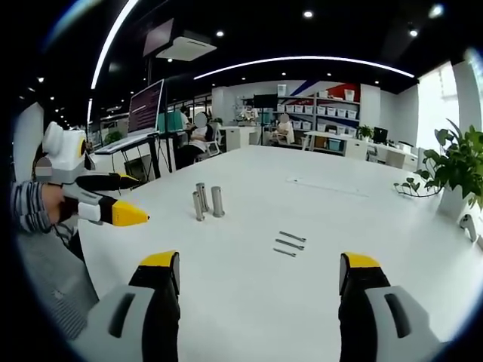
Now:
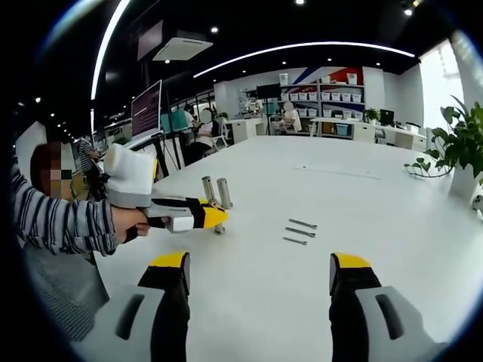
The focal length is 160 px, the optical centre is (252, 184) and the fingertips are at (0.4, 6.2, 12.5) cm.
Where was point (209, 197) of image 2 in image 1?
[202, 204]
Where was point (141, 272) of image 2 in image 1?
[131, 272]
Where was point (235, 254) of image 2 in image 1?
[225, 262]
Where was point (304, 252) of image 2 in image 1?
[293, 264]
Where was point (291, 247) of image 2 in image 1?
[280, 259]
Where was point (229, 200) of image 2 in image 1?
[222, 209]
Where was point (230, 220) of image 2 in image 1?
[221, 228]
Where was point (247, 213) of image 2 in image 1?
[237, 222]
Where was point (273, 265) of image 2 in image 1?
[263, 274]
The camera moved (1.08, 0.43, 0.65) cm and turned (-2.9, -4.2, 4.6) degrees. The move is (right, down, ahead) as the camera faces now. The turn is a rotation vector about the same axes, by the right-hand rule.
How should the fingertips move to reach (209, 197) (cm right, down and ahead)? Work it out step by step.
In image 1: (202, 204)
Lens distortion: small
Corrected for the turn = (202, 204) rotated by (2.9, 4.2, -4.6) degrees = (216, 199)
Disparity in x = 216 - 209 = 7 px, too small to triangulate
Depth ~ 35.2 cm
Right of the camera ~ -9.7 cm
Down from the camera ~ 3.0 cm
Offset = (right, down, depth) - fingertips = (-9.7, 3.0, 35.2) - (0.4, 6.2, 12.5) = (-10.1, -3.2, 22.7) cm
Between the fingers? no
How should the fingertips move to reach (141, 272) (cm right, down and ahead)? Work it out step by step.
In image 1: (131, 272)
Lens distortion: too large to triangulate
Depth ~ 18.2 cm
Right of the camera ~ -17.8 cm
Down from the camera ~ 14.2 cm
Offset = (right, down, depth) - fingertips = (-17.8, 14.2, 18.2) - (0.4, 6.2, 12.5) = (-18.2, 8.0, 5.7) cm
Between the fingers? no
